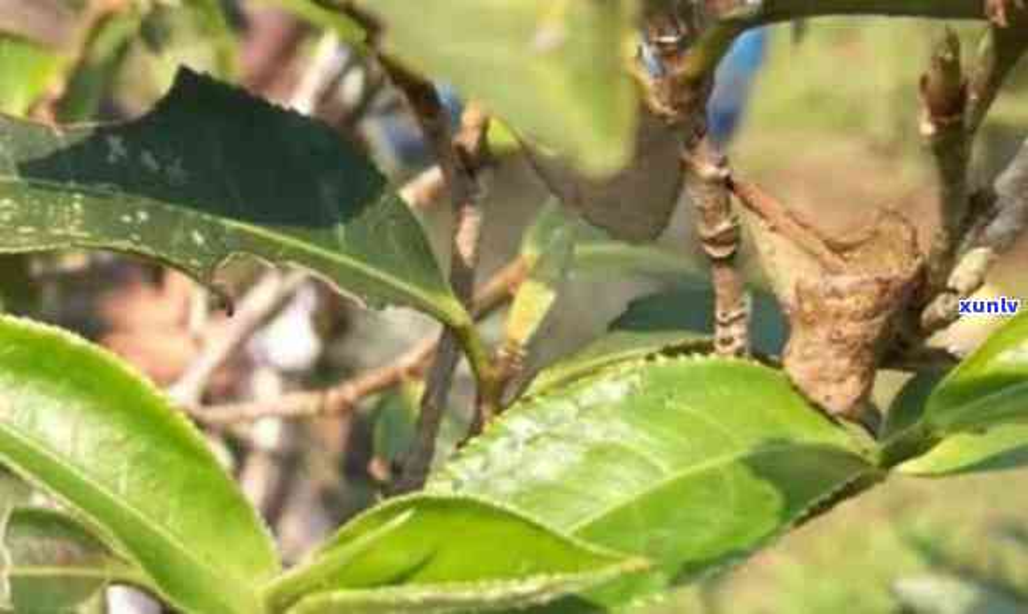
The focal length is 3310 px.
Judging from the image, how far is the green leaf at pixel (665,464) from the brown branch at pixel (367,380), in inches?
8

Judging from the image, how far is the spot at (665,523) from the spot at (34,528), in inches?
3

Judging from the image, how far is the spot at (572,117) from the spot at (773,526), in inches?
4

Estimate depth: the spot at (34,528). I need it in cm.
41

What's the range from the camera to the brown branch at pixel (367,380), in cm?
59

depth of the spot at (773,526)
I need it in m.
0.40

